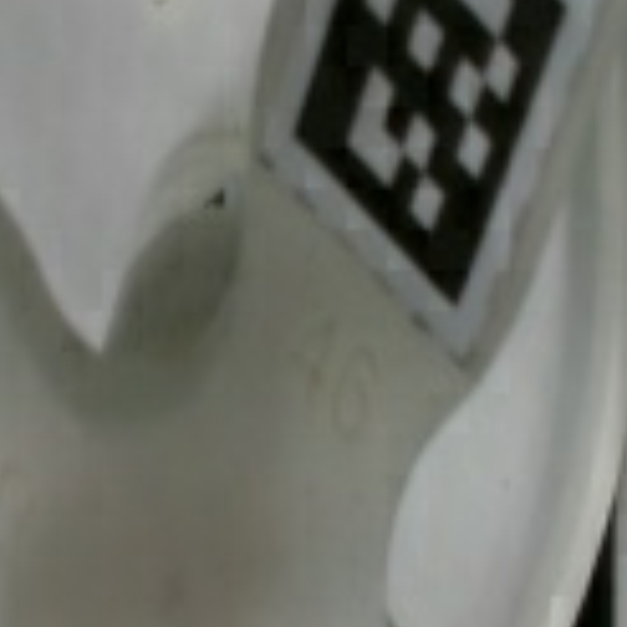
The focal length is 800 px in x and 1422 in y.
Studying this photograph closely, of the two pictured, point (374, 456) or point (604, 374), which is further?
point (604, 374)

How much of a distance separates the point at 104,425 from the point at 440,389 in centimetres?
3.5

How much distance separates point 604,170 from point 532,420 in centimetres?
4.0

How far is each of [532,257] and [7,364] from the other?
53 mm

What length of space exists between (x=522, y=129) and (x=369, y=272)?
0.056 feet

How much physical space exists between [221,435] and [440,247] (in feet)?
0.082

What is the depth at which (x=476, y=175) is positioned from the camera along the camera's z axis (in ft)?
0.266

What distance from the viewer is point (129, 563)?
0.084m

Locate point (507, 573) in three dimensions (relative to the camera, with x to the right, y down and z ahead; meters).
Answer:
(0.052, 0.039, 0.215)

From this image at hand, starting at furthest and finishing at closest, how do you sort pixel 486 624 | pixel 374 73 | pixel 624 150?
pixel 486 624, pixel 624 150, pixel 374 73

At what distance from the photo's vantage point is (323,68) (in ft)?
0.257

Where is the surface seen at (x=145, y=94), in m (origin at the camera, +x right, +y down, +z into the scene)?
(-0.039, -0.028, 0.188)

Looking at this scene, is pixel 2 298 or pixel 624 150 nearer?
pixel 2 298

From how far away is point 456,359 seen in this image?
8.3 cm

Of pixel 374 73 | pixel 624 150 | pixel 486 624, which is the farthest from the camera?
pixel 486 624

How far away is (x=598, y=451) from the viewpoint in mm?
201

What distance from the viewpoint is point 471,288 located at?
83 mm

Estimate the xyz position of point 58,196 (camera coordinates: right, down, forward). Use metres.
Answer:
(-0.060, -0.015, 0.189)

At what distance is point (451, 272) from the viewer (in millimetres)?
82

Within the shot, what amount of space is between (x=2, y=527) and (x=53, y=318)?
0.043ft

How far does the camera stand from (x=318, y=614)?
86 millimetres

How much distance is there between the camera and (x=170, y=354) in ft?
0.277

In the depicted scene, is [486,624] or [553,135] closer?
[553,135]
